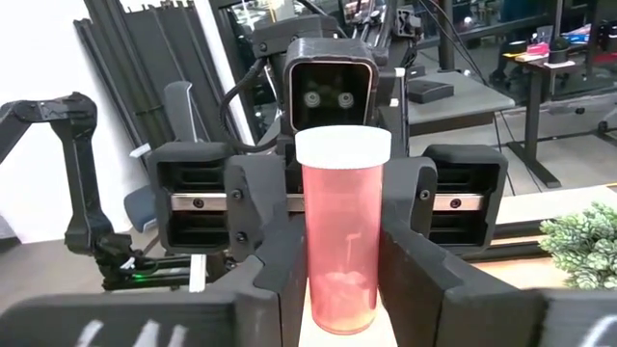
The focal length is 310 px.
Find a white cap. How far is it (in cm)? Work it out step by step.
Location: (337, 147)
Edge pixels: (296, 147), (389, 147)
Size in pixels = 389 - 296 = 93 px
Real size ~ 2.7 cm
Distance = focal length * real size / size in pixels = 310 * 2.7 / 93 = 9.0 cm
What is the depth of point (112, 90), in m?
2.497
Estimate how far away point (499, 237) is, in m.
0.544
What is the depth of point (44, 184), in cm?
263.3
